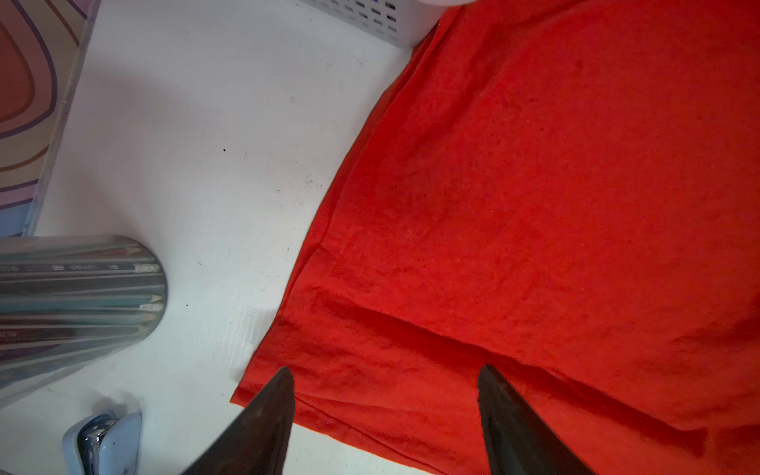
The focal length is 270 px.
Input: Which way in the onboard image, up or down, gets the tool pointing at the pale blue stapler at (107, 439)?
Output: Go down.
Input: Estimate the left/right move needed to align the gripper with the pale blue stapler at (107, 439). Give it in m.
Output: 0.193m to the left to line up with the pale blue stapler at (107, 439).
Input: How far forward must the end effector still travel before its fingertips draw level with the pale blue stapler at (107, 439)? Give it in m.
Output: About 0.048m, forward only.
